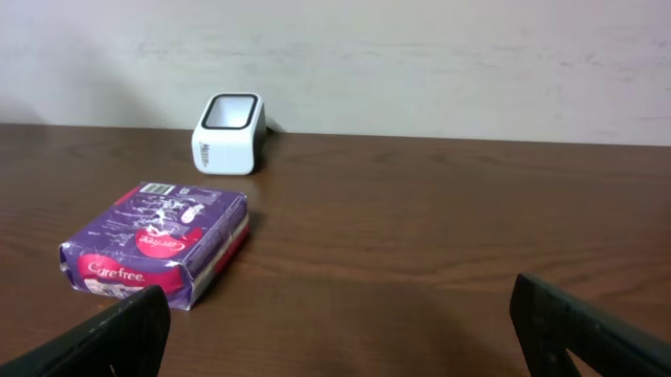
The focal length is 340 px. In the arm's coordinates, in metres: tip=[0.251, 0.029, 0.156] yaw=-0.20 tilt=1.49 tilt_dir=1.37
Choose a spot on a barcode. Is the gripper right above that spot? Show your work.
Barcode: at (159, 189)
Going straight down, the gripper lands: below the image
Gap right in the image: about -0.182 m
Gap up in the image: about 0.237 m
Image right, in the arm's axes = (cos(yaw), sin(yaw)) = (cos(-0.20), sin(-0.20)) = (0.980, -0.199)
Image up, in the arm's axes = (-sin(yaw), cos(yaw)) = (0.199, 0.980)
Move = gap right * image right + gap up * image up = -0.182 * (0.980, -0.199) + 0.237 * (0.199, 0.980) = (-0.131, 0.268) m
New position = tip + move = (0.251, 0.029) + (-0.131, 0.268) = (0.120, 0.297) m
Length of the move = sqrt((-0.131)^2 + 0.268^2) = 0.298 m
Lined up (within 0.02 m)? 0.298 >= 0.02, so no
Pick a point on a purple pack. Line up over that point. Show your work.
Purple pack: at (161, 241)
Going straight down, the gripper lands: below the image
Gap right in the image: about -0.144 m
Gap up in the image: about 0.156 m
Image right, in the arm's axes = (cos(yaw), sin(yaw)) = (cos(-0.20), sin(-0.20)) = (0.980, -0.199)
Image up, in the arm's axes = (-sin(yaw), cos(yaw)) = (0.199, 0.980)
Move = gap right * image right + gap up * image up = -0.144 * (0.980, -0.199) + 0.156 * (0.199, 0.980) = (-0.110, 0.182) m
New position = tip + move = (0.251, 0.029) + (-0.110, 0.182) = (0.141, 0.211) m
Length of the move = sqrt((-0.110)^2 + 0.182^2) = 0.213 m
Lined up to begin with (within 0.02 m)? 0.213 >= 0.02, so no
